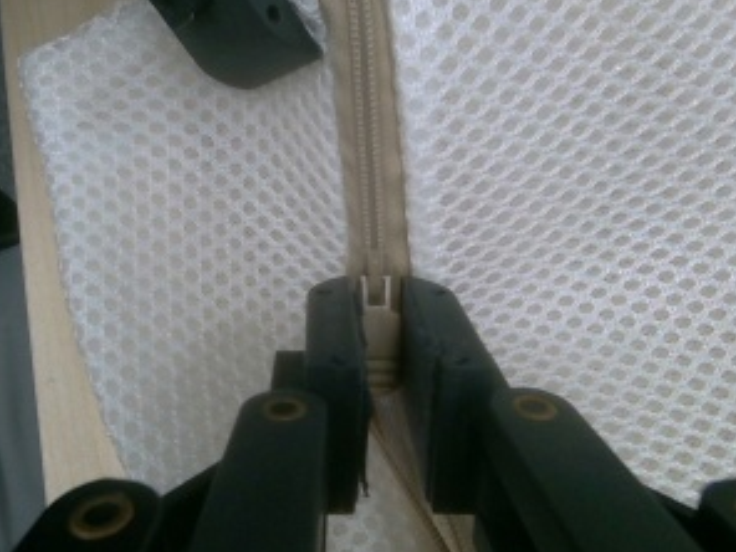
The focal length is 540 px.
For this image, determine the depth of the beige zipper tape seen at column 369, row 135. I need it in inches. Answer: Around 4 inches.
Checking: how far is point column 68, row 31 from my camera right now? I need it in inches. Answer: Maybe 6 inches.
What distance separates point column 563, row 257 from point column 68, row 31? I need it in inches. Answer: Best guess: 6 inches.
What's the distance from my viewpoint to point column 515, row 200? I need it in inches. Answer: Maybe 5 inches.
I want to know how far point column 657, row 165 is from the camera. I need it in inches. Answer: Roughly 5 inches from the viewpoint.
Point column 588, row 170 or point column 36, row 491: which one is nearer the camera? Answer: That's point column 588, row 170.
Tell me the distance between the camera and point column 734, row 322. I need it in inches. Answer: It's roughly 5 inches from the lens.
How much distance lies between point column 36, row 491 and point column 657, row 165, point to point? I need it in inches. Answer: Looks like 9 inches.
